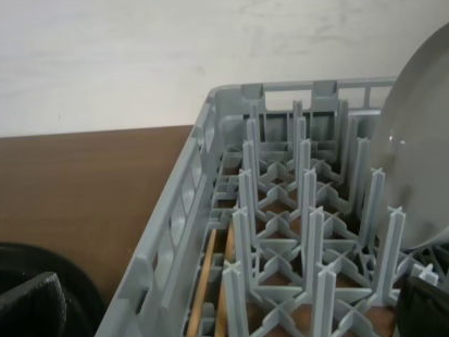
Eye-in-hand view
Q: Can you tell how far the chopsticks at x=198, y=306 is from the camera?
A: Around 27.5 centimeters.
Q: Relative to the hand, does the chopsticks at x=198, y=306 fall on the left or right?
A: Left.
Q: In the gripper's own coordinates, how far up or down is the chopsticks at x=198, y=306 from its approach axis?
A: Down 14.4 centimeters.
